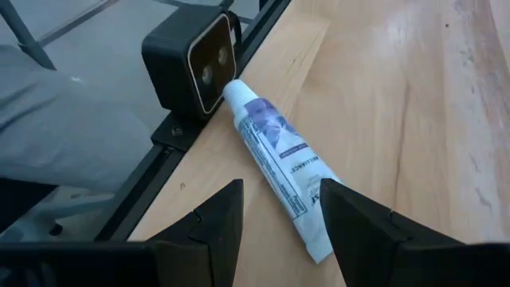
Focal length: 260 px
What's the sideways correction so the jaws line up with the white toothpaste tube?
right 8 millimetres

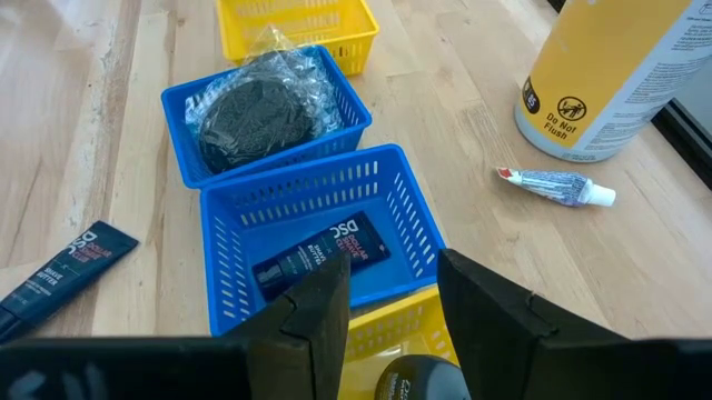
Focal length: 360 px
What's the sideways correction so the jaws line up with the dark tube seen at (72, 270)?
left 225 millimetres

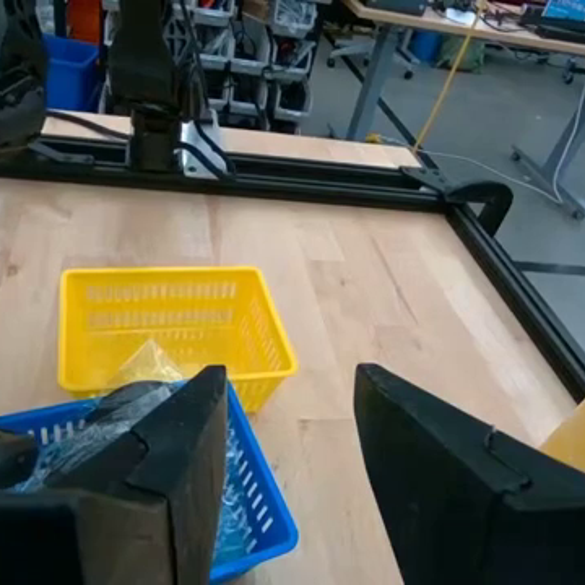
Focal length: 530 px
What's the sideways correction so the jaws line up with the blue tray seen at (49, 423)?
left 114 millimetres

